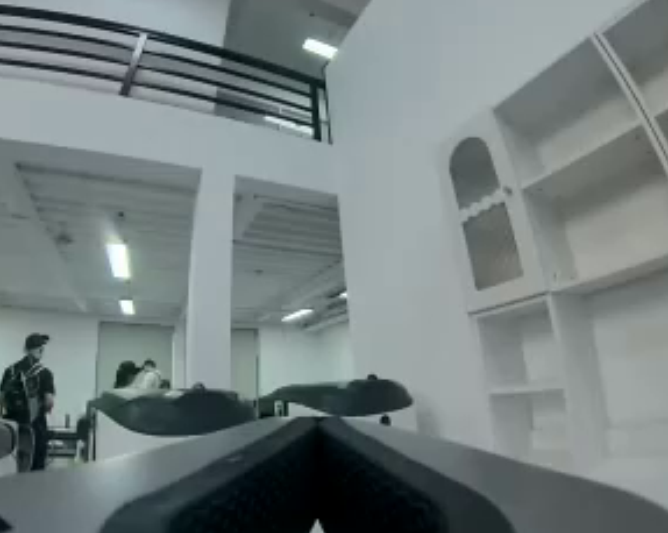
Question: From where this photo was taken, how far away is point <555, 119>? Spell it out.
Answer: one hundred ten centimetres

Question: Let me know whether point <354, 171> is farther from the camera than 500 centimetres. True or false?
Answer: false

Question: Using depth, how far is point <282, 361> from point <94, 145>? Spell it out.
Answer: five hundred sixty-seven centimetres

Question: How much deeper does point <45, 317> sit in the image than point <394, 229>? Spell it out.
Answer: three hundred sixty-five centimetres

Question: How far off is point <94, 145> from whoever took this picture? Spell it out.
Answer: one hundred eighty-three centimetres

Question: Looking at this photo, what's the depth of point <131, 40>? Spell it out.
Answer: two hundred forty-one centimetres

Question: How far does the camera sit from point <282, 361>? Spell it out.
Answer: six hundred eighty-four centimetres

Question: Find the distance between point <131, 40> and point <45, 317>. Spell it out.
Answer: five hundred eighty centimetres

